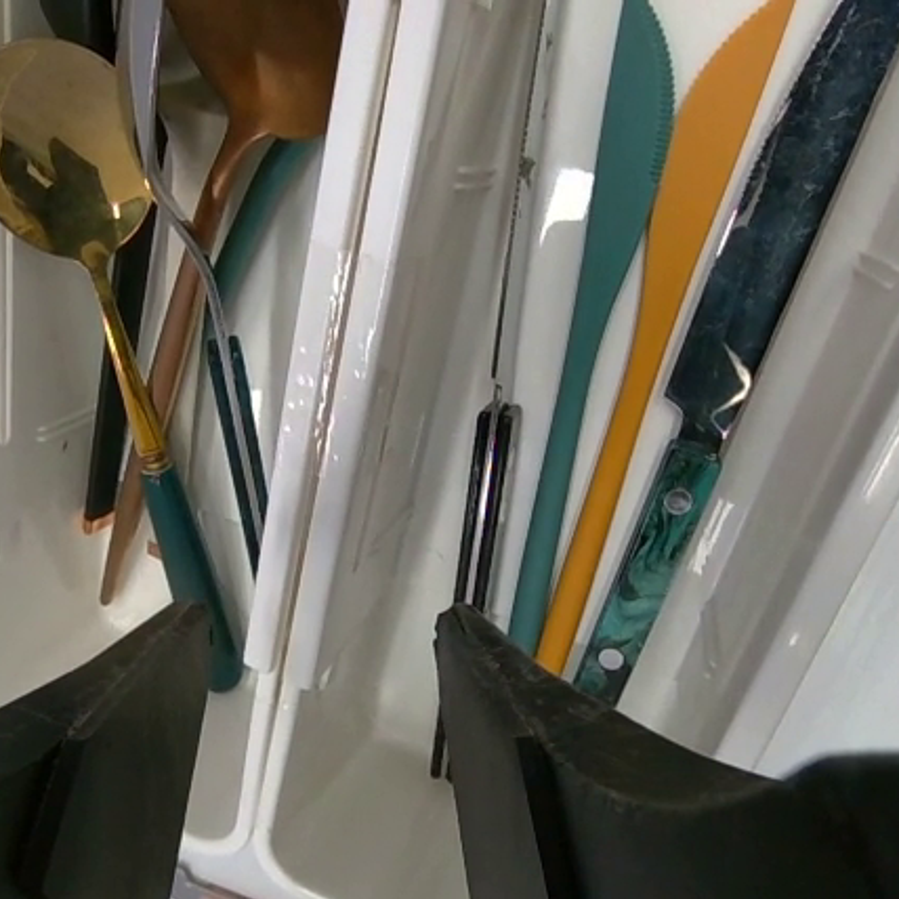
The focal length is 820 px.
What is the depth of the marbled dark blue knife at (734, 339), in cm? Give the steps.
True size: about 1.6 cm
Edge pixels: (692, 322), (764, 352)
Apparent size = sqrt((764 - 692)^2 + (352 - 322)^2) = 78 px
Distance = focal length * true size / apparent size = 820 * 1.6 / 78 = 16.8 cm
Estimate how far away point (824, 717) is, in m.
0.21
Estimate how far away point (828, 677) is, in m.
0.20
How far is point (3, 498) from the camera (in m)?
0.22
